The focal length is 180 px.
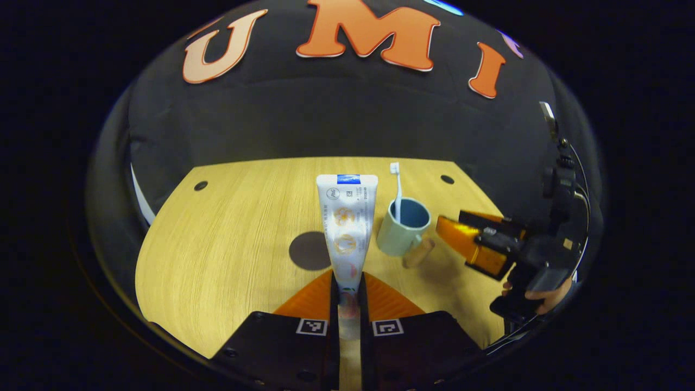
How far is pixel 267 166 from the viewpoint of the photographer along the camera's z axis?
492 millimetres

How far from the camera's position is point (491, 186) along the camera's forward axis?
0.777m

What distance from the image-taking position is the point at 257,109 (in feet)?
1.266

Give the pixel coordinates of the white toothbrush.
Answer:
(398,199)

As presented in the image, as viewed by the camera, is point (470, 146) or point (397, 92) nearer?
point (397, 92)

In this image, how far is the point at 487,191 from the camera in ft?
2.510

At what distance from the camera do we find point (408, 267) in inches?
9.95

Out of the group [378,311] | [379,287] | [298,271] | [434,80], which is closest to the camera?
[378,311]

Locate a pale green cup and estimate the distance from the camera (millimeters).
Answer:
(403, 234), 234 millimeters

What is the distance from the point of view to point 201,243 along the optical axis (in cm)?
25.3

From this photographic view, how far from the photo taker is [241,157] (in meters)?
0.494

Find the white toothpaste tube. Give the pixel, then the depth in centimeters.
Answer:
(346, 225), 9.7 centimeters

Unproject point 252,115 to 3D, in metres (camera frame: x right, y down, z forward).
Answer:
(-0.273, -0.268, 0.396)

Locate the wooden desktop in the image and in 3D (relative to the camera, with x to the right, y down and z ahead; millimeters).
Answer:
(228, 239), at (-233, 93, 276)

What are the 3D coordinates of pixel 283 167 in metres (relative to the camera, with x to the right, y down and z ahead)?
(-0.192, -0.104, 0.493)

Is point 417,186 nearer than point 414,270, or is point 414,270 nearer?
point 414,270

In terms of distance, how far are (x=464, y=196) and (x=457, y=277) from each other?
0.988 ft

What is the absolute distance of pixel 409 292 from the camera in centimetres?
21.5

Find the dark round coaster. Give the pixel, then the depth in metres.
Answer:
(308, 251), 0.276 metres

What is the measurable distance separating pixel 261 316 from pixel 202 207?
1.387 ft

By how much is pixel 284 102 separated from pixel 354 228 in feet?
1.539

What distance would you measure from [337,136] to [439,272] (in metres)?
0.484
